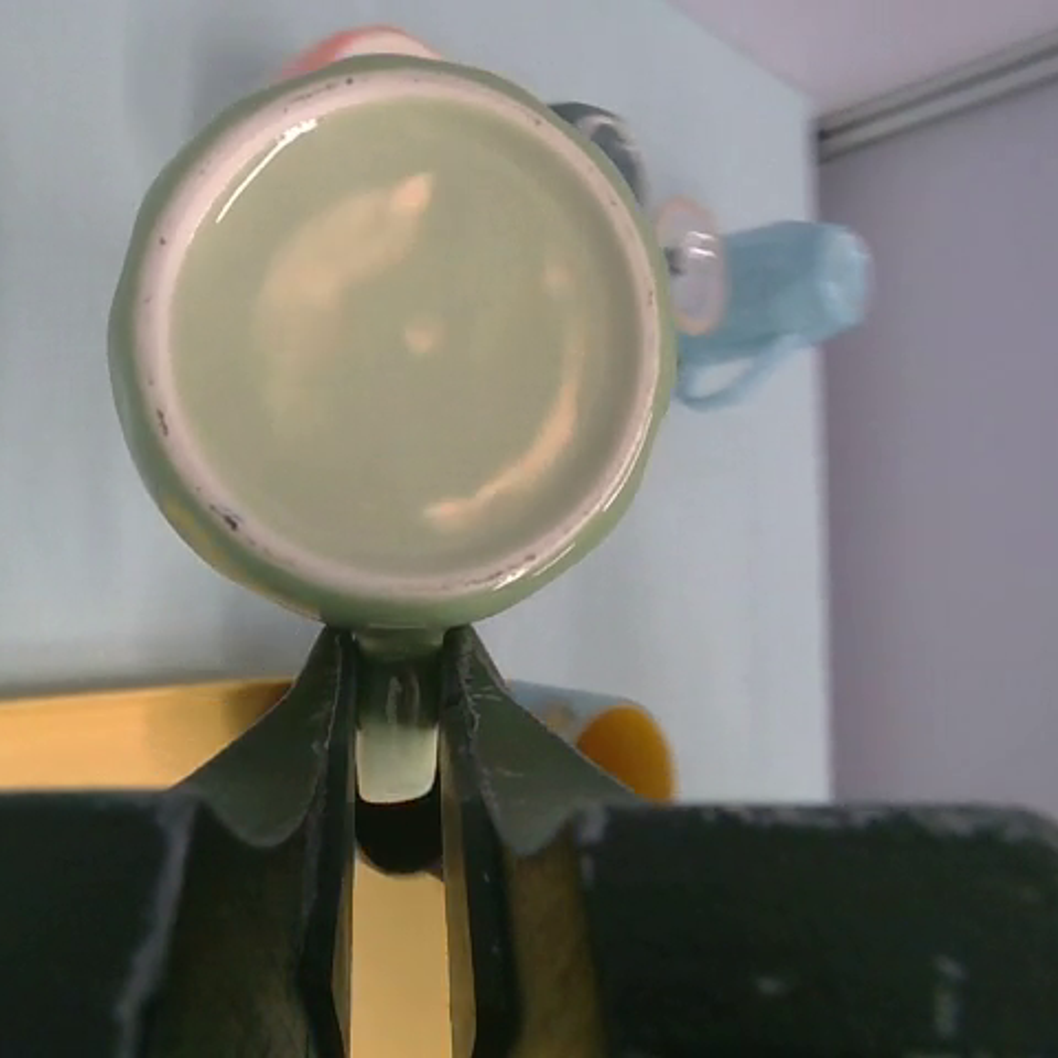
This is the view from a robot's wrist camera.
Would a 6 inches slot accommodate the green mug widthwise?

Yes

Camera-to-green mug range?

Maybe 4.4 inches.

